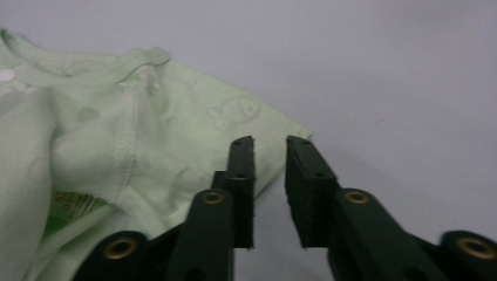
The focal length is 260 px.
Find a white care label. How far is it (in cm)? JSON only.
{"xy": [72, 206], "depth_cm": 9.7}
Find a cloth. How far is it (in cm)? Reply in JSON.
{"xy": [121, 125], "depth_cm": 10.4}
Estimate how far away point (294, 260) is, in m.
0.109
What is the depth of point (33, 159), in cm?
8.9
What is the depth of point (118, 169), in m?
0.096
